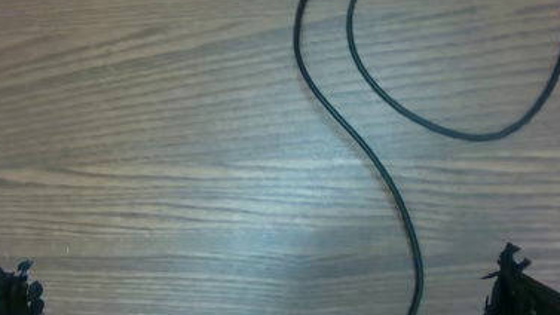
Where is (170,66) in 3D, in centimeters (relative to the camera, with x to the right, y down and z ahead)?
(-9.4, -7.8, 40.2)

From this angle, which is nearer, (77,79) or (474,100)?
(474,100)

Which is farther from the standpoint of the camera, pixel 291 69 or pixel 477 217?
pixel 291 69

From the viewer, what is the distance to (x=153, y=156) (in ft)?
1.293

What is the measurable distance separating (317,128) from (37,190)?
0.784ft

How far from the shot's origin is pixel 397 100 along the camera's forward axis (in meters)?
0.382

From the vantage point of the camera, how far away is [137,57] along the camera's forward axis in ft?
1.330

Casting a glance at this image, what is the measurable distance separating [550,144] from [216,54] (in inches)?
10.60

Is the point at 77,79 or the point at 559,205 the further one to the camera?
the point at 77,79

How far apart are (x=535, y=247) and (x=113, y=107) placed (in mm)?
345

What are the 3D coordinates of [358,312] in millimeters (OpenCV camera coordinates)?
(57, 113, 368)

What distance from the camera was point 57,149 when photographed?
0.402 m

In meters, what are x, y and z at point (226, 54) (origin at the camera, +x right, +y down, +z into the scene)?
(-0.045, -0.087, 0.399)

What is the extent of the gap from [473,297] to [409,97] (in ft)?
0.506

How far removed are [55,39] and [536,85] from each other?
1.322 feet

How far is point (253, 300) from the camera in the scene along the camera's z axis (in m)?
0.375

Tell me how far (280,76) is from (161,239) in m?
0.162

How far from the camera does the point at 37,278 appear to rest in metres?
0.391

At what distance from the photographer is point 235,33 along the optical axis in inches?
15.76

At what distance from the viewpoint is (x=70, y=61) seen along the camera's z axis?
0.410 meters

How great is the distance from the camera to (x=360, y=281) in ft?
1.214
